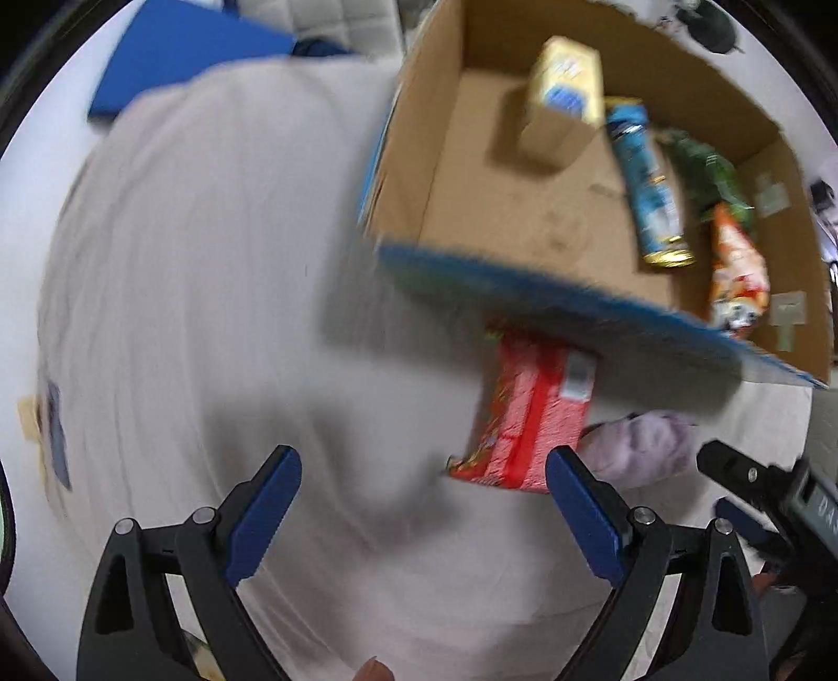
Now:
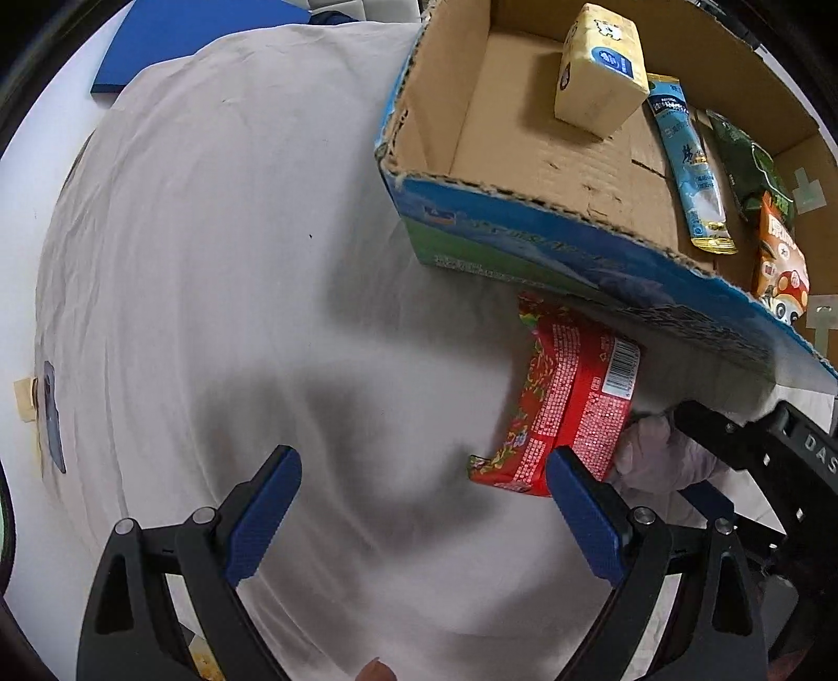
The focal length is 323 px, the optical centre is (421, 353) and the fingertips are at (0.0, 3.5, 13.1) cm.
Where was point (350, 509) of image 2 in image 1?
[347, 507]
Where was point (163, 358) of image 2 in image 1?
[170, 379]
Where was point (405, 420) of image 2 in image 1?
[394, 426]
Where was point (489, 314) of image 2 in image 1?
[461, 334]
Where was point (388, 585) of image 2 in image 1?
[383, 578]
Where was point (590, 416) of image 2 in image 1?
[551, 417]
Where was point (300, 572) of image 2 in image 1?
[304, 571]
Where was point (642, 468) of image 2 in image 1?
[605, 462]
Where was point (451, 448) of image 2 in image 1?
[434, 449]
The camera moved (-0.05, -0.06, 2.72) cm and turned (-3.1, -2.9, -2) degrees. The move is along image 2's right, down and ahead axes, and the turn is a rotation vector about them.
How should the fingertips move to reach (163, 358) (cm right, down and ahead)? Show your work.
Same point in image 1: (170, 379)
Lens distortion: too large to triangulate
Estimated depth ≈ 17.1 cm
Right of the camera ≈ -18.0 cm
Down from the camera ≈ 0.3 cm
Offset = (right, down, depth) - fingertips = (-18.0, 0.3, 17.1) - (0.0, 3.5, 13.1) = (-18.0, -3.2, 4.0) cm
Would the fingertips close on that exact spot? no
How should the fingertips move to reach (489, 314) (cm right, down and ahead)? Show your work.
Same point in image 1: (461, 334)
Lens distortion: too large to triangulate
Estimated depth ≈ 14.9 cm
Right of the camera = (x - centre x) × depth / focal length = (489 - 421) × 14.9 / 323 = 3.1 cm
Down from the camera = (y - centre y) × depth / focal length = (314 - 353) × 14.9 / 323 = -1.8 cm
Offset = (right, down, depth) - fingertips = (3.1, -1.8, 14.9) - (0.0, 3.5, 13.1) = (3.1, -5.3, 1.8) cm
Would the fingertips close on that exact spot? no
